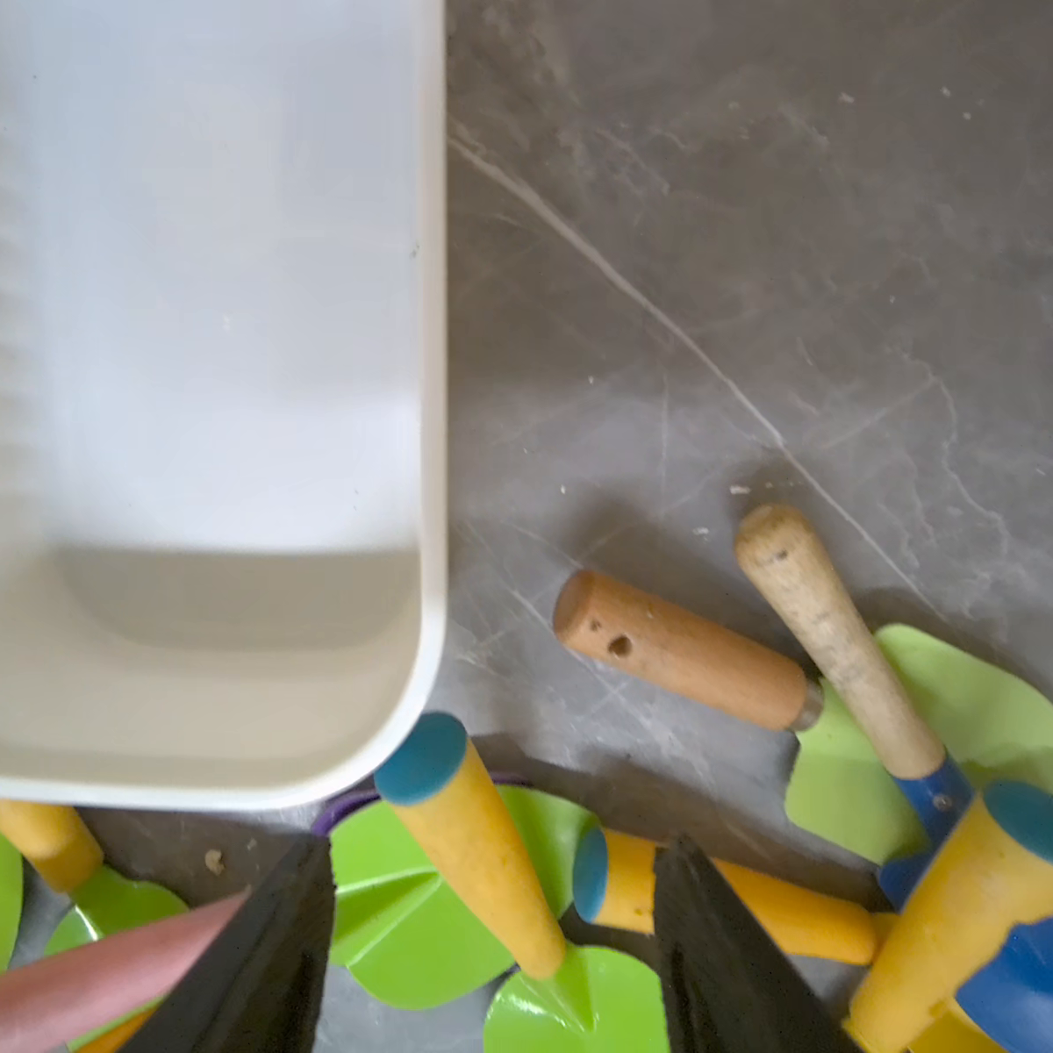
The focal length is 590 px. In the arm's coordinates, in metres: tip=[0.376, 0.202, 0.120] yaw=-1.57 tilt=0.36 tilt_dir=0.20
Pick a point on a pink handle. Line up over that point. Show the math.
Pink handle: pixel (79, 984)
Spot straight below the gripper: (503, 646)
Error right in the image ≈ -0.119 m
Error up in the image ≈ -0.079 m
Image right, in the arm's axes = (cos(yaw), sin(yaw)) = (cos(-1.57), sin(-1.57)) = (0.001, -1.000)
Image up, in the arm's axes = (-sin(yaw), cos(yaw)) = (1.000, 0.001)
Move = error right × image right + error up × image up = -0.119 × (0.001, -1.000) + (-0.079) × (1.000, 0.001) = (-0.079, 0.119) m
Goal = tip + move = (0.376, 0.202) + (-0.079, 0.119) = (0.297, 0.321) m
Length of the move = √((-0.079)² + 0.119²) = 0.143 m
Lined up already (within 0.02 m)? 0.143 ≥ 0.02, so no
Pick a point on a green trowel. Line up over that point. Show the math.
Green trowel: pixel (448, 803)
Spot straight below the gripper: (503, 646)
Error right in the image ≈ -0.011 m
Error up in the image ≈ -0.019 m
Image right, in the arm's axes = (cos(yaw), sin(yaw)) = (cos(-1.57), sin(-1.57)) = (0.001, -1.000)
Image up, in the arm's axes = (-sin(yaw), cos(yaw)) = (1.000, 0.001)
Move = error right × image right + error up × image up = -0.011 × (0.001, -1.000) + (-0.019) × (1.000, 0.001) = (-0.019, 0.011) m
Goal = tip + move = (0.376, 0.202) + (-0.019, 0.011) = (0.357, 0.213) m
Length of the move = √((-0.019)² + 0.011²) = 0.022 m
Lined up already (within 0.02 m)? 0.022 ≥ 0.02, so no
